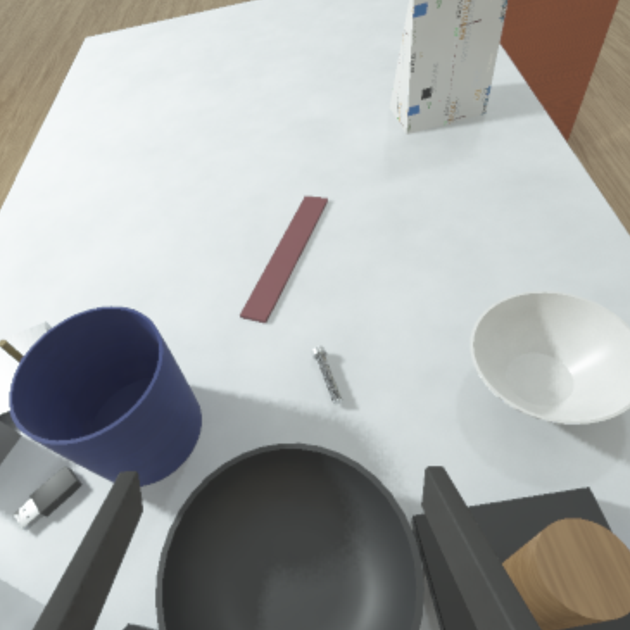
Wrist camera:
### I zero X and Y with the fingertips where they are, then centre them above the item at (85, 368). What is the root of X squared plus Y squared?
Approx. 5 inches.

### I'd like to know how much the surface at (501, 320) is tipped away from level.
Approx. 55 deg.

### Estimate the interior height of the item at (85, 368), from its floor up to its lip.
Approx. 3 inches.

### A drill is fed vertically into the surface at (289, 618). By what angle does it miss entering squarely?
Approx. 0 deg.

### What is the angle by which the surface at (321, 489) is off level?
Approx. 42 deg.

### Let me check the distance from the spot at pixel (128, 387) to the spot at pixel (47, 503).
Approx. 3 inches.

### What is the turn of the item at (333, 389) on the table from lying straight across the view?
Approx. 73 deg.

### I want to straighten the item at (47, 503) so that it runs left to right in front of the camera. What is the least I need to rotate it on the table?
Approx. 47 deg.

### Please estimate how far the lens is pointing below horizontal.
Approx. 51 deg.

